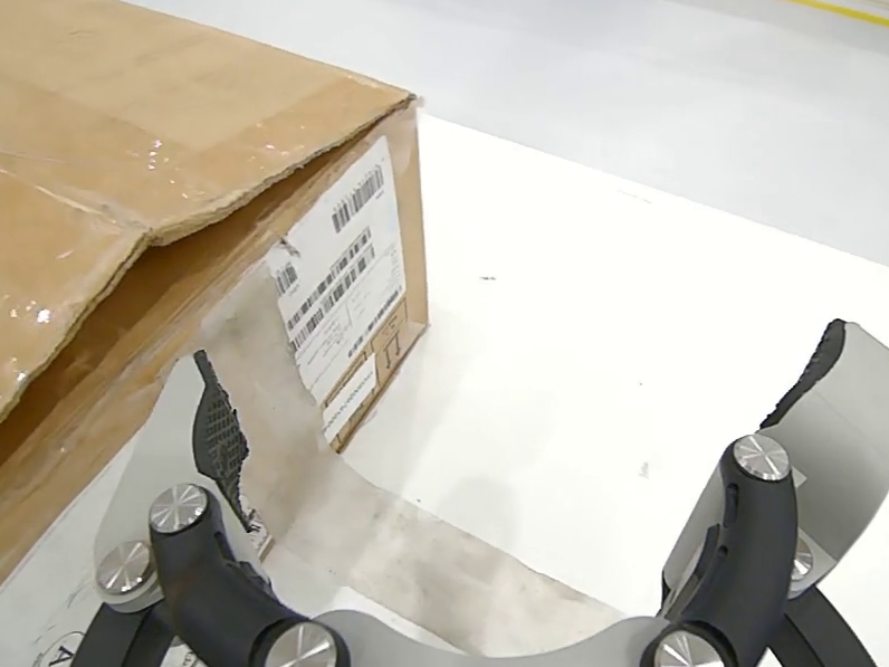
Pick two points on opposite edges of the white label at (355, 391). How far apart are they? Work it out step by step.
True size ≈ 3.8 cm
Edges: (324, 428), (375, 369)
Size in the image = √((375 − 324)² + (428 − 369)²) = 78 px
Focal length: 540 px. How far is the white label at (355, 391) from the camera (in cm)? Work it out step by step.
Distance from the camera = focal length × true size ÷ size in the image = 540 × 3.8 ÷ 78 = 26.3 cm
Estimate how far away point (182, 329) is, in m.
0.152
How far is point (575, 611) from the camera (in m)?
0.249
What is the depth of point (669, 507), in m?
0.281
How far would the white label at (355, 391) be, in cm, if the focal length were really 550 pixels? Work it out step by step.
Distance from the camera = focal length × true size ÷ size in the image = 550 × 3.8 ÷ 78 = 26.8 cm
